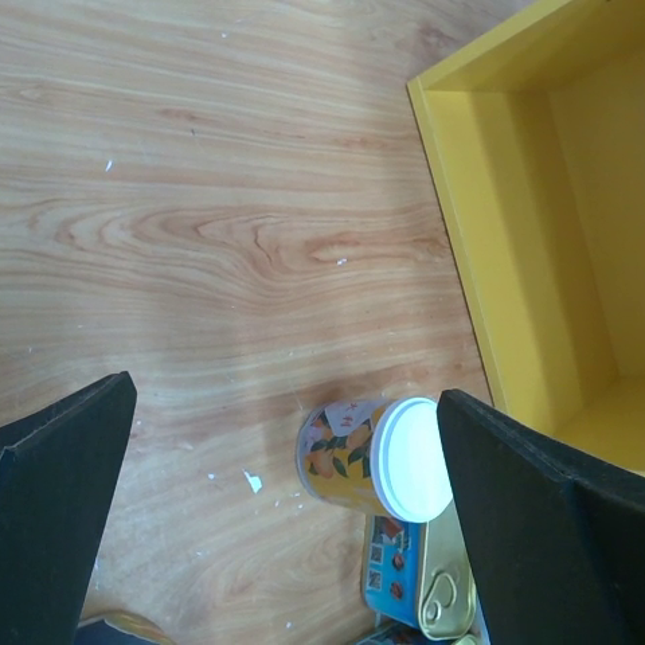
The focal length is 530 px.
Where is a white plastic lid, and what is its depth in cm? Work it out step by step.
Location: (407, 460)
Endpoints: (397, 404), (418, 521)
Size in pixels = √((418 − 397)² + (521 − 404)²) = 119 px
Actual size ≈ 6.2 cm
Distance = focal length × actual size ÷ size in pixels = 530 × 6.2 ÷ 119 = 27.6 cm
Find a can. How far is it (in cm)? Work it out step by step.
Location: (368, 456)
Endpoints: (371, 401), (376, 513)
Size in pixels = √((376 − 371)² + (513 − 401)²) = 112 px
Actual size ≈ 6.0 cm
Distance = focal length × actual size ÷ size in pixels = 530 × 6.0 ÷ 112 = 28.4 cm
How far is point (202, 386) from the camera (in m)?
0.290
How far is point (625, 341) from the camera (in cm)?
56.7
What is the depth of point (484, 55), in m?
0.386
